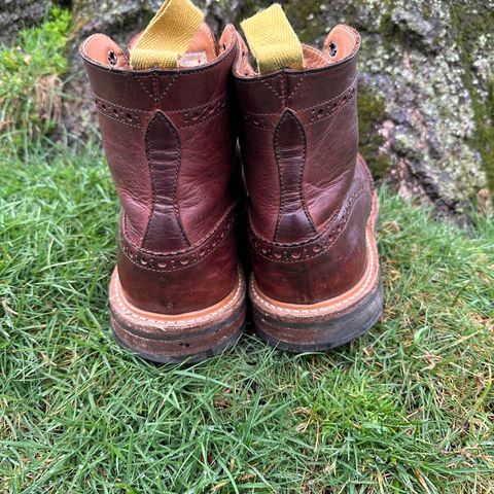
What distance is the brown leather boot at x=308, y=188 from the camera at?
Answer:
Around 52.8 centimeters.
